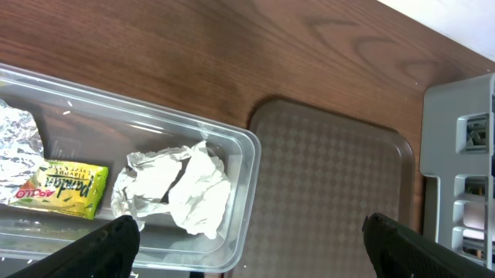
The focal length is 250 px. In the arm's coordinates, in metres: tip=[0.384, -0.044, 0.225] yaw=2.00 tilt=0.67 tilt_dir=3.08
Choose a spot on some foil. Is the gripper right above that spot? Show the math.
Foil: at (21, 145)
Going straight down, the gripper lands at: (185, 190)
Offset right in the picture ≈ -0.161 m
Offset up in the picture ≈ 0.045 m
Picture right, in the arm's axes = (cos(yaw), sin(yaw)) = (cos(2.00), sin(2.00)) = (-0.416, 0.909)
Picture up, in the arm's axes = (-sin(yaw), cos(yaw)) = (-0.909, -0.416)
Move = offset right · picture right + offset up · picture up = -0.161 · (-0.416, 0.909) + 0.045 · (-0.909, -0.416) = (0.026, -0.165) m
Goal = tip + move = (0.384, -0.044) + (0.026, -0.165) = (0.410, -0.209) m
Length of the move = √(0.026² + (-0.165)²) = 0.167 m
Lined up (within 0.02 m)? 0.167 ≥ 0.02, so no
